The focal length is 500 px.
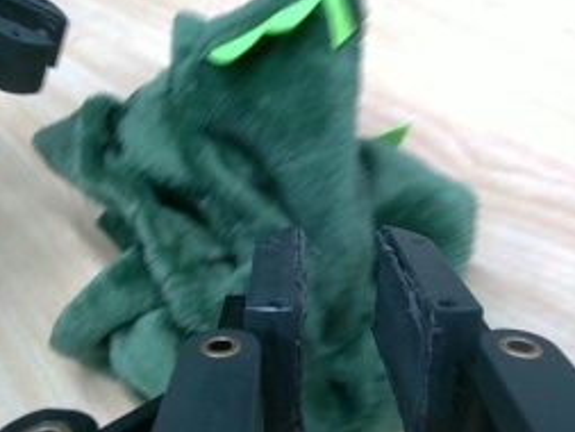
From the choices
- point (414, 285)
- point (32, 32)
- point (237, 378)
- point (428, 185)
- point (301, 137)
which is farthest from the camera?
point (32, 32)

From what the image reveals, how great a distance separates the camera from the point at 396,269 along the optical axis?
91mm

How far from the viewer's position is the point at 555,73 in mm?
244

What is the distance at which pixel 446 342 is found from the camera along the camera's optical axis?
0.240 ft

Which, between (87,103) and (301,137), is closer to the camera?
(301,137)

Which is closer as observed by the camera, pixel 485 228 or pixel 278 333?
pixel 278 333

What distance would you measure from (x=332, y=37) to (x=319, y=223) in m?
0.05

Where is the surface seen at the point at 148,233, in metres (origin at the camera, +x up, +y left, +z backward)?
(-0.005, 0.042, -0.152)

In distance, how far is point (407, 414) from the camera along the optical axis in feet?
0.26

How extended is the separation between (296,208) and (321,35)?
0.04 meters

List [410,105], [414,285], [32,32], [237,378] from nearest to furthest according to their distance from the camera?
[237,378] → [414,285] → [32,32] → [410,105]

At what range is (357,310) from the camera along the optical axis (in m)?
0.13

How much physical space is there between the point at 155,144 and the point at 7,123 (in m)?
0.19

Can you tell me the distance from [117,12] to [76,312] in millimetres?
284

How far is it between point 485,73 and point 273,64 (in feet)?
0.53

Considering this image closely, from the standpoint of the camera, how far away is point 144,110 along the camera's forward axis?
0.585ft

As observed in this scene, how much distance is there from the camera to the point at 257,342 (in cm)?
6.8

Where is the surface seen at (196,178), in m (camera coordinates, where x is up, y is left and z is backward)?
(0.011, 0.028, -0.154)

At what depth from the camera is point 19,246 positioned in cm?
23.8

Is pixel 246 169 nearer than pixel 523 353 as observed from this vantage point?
No

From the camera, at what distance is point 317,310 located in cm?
12.3

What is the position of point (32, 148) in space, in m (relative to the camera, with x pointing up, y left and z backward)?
(0.038, 0.145, -0.286)

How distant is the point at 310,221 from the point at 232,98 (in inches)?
1.69
